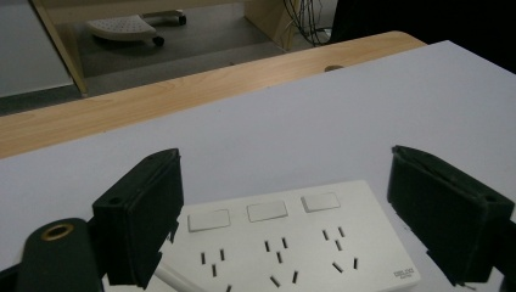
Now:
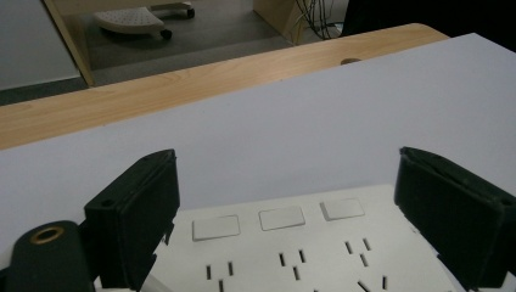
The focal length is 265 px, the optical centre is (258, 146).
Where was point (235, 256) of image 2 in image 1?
[226, 244]
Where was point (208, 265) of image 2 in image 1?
[203, 252]
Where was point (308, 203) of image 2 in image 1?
[291, 198]
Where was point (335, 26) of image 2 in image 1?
[324, 30]
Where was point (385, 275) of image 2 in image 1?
[356, 257]
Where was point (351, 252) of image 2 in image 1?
[327, 239]
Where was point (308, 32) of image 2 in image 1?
[298, 37]
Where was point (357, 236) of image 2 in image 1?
[333, 225]
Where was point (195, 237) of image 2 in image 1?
[190, 229]
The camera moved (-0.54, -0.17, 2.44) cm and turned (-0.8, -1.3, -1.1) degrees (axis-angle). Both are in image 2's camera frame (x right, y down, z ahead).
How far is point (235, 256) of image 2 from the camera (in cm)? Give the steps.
Match in image 1: (226, 244)
Lens distortion: small
With the camera's turn undone = (226, 244) rotated by (0.8, 1.3, 1.1) degrees = (230, 239)
Parallax in y = 239 - 256 = -17 px
Pixels from centre = 239 - 146 = 93 px
Depth = (focal length * move down - pixels from centre * move ahead) / parallax = (265 * (-0.17) - 93 * 2.44) / (-17) = (-45.05 - 226.92) / (-17) = -271.97 / (-17) = 16.0 cm
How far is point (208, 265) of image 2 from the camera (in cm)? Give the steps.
Match in image 1: (203, 252)
Lens distortion: small
With the camera's turn undone = (203, 252) rotated by (0.8, 1.3, 1.1) degrees = (208, 246)
Parallax in y = 246 - 265 = -19 px
Pixels from centre = 246 - 146 = 100 px
Depth = (focal length * move down - pixels from centre * move ahead) / parallax = (265 * (-0.17) - 100 * 2.44) / (-19) = (-45.05 - 244) / (-19) = -289.05 / (-19) = 15.2 cm
